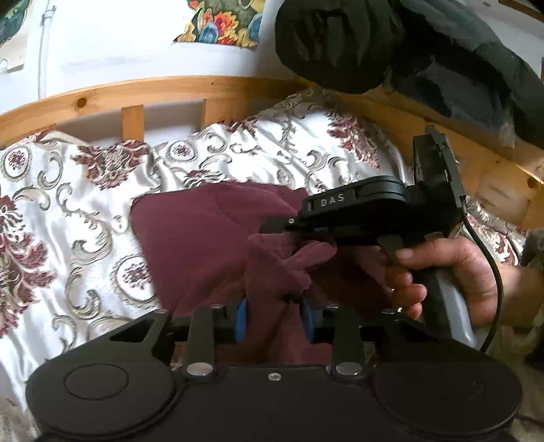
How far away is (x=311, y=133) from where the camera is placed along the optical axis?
514 millimetres

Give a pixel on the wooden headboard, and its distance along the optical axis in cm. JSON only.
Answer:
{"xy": [136, 92], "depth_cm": 39.5}

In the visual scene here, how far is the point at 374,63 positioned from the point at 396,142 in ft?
0.828

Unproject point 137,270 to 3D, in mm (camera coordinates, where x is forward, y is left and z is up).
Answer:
(265, 162, -41)

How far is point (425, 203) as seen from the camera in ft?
0.576

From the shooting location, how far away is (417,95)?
1.513 ft

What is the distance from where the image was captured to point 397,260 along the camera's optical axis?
0.641 feet

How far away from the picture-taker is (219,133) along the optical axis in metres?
0.523

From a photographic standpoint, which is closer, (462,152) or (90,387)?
(90,387)

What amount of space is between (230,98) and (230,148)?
6.49 inches

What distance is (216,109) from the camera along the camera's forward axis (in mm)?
542

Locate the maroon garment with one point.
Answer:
(190, 245)

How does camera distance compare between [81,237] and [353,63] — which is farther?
[353,63]

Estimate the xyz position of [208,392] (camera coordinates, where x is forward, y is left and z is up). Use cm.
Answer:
(5.1, 1.6, -3.7)

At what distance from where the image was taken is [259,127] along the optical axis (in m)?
0.523

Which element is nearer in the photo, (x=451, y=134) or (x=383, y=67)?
(x=383, y=67)

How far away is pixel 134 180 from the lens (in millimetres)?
382

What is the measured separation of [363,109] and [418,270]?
0.588 metres

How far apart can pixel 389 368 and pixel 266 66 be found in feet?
2.541
